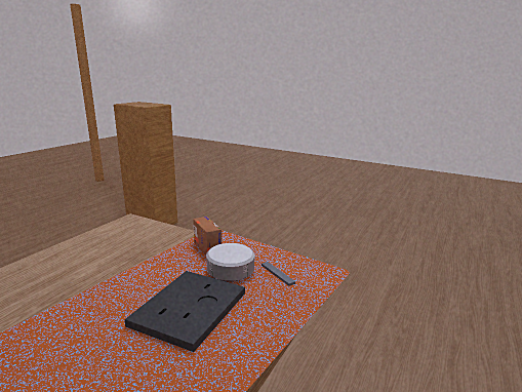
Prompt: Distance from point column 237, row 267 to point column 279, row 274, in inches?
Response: 3 in

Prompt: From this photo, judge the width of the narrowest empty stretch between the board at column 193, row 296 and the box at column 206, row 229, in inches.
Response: 3 in

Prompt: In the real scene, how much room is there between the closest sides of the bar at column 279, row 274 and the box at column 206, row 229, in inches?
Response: 3 in

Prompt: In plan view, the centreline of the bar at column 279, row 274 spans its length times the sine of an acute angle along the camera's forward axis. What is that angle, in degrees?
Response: 55°

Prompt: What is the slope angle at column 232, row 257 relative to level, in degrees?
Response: 0°

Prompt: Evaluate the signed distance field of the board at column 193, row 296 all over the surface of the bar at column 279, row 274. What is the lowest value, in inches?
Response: 3 in

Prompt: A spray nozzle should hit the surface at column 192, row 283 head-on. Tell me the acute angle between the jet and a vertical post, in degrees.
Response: 0°

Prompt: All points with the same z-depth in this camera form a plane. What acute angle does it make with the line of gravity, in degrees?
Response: 19°

